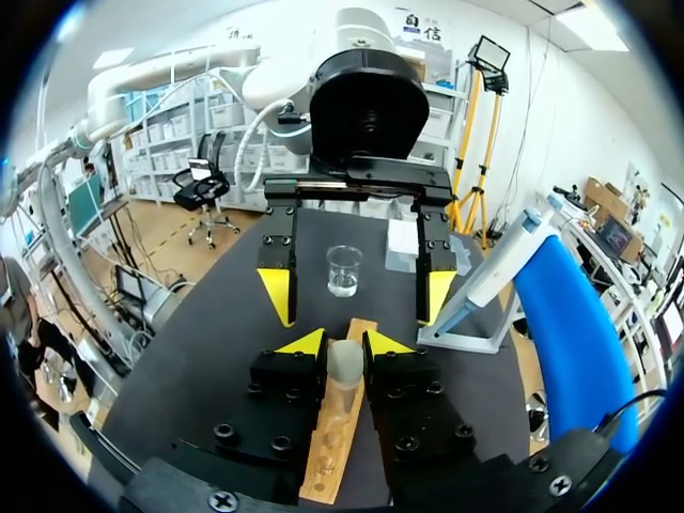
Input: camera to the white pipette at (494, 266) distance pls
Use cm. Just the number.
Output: 19.3
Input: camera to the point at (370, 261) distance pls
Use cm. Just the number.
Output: 53.6
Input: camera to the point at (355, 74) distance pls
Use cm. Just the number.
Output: 8.2
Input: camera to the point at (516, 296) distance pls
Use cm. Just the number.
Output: 25.4
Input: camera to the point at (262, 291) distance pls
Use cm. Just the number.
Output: 43.3
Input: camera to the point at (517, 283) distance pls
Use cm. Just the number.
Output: 18.3
